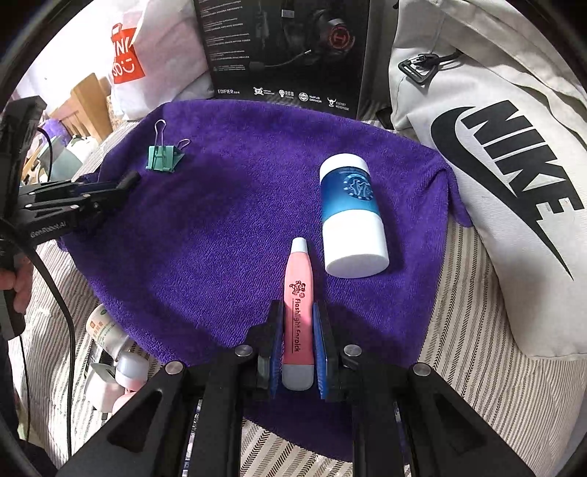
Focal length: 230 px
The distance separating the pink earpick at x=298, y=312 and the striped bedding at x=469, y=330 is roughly 0.12 m.
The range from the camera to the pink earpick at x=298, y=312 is 0.12 m.
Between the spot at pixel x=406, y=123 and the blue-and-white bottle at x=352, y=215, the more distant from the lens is the spot at pixel x=406, y=123.
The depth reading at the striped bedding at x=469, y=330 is 0.12 m.
